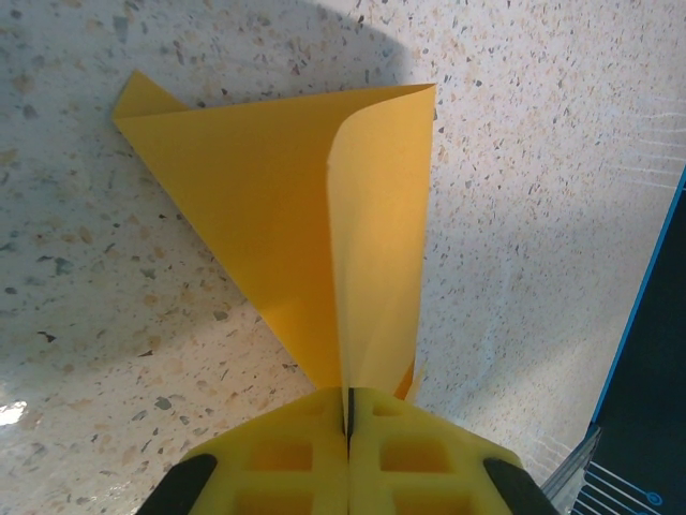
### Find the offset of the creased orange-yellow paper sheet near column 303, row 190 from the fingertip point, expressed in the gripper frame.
left 1.1 cm, up 4.1 cm, forward 2.9 cm

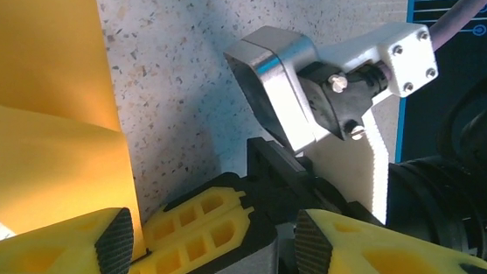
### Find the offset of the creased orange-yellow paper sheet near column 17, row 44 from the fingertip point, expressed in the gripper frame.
left 6.1 cm, up 4.1 cm, forward 3.2 cm

